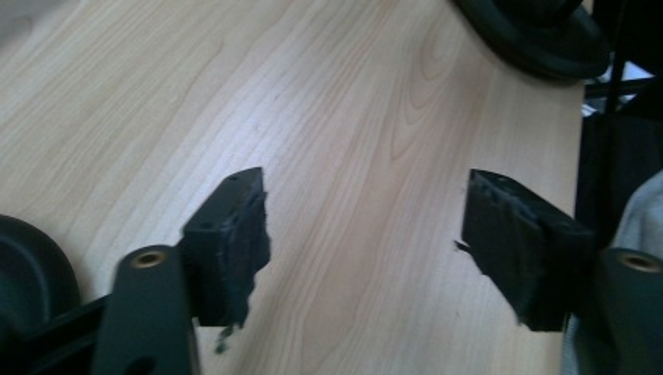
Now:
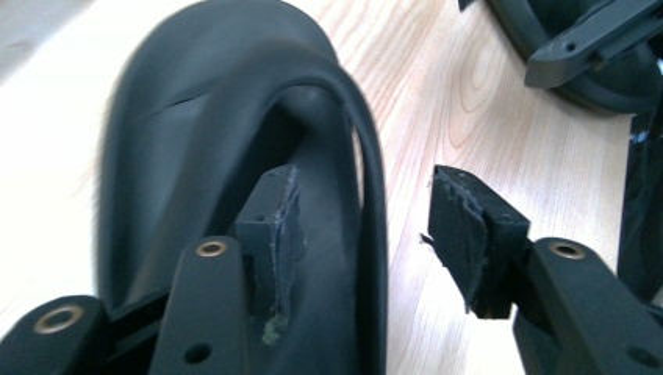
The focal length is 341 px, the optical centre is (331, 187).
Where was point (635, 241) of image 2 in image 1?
[591, 193]
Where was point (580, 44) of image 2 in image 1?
moved
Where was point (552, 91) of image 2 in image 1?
[511, 63]
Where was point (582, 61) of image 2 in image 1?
moved
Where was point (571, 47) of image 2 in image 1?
moved
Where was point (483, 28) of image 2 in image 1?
[443, 11]
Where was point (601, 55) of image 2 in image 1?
moved
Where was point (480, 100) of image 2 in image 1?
[440, 70]
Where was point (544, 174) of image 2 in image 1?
[502, 133]
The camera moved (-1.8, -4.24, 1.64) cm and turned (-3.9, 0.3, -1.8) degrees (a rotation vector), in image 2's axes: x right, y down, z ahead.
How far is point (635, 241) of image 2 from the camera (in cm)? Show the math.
Same point in image 1: (591, 193)
Lens distortion: small
Without the rotation = (591, 193) rotated by (3.9, -0.3, 1.8) degrees = (588, 178)
Parallax in y = 178 − 241 = -63 px
Pixels from centre = 178 − 187 = -9 px
Depth = (focal length × move down − pixels from centre × move ahead) / parallax = (341 × (-4.24) − (-9) × 1.64) / (-63) = (-1445.84 − (-14.76)) / (-63) = -1431.08 / (-63) = 22.7 cm
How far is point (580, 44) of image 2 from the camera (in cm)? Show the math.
Same point in image 1: it moved, so can't triangulate
Depth ≈ 11.1 cm
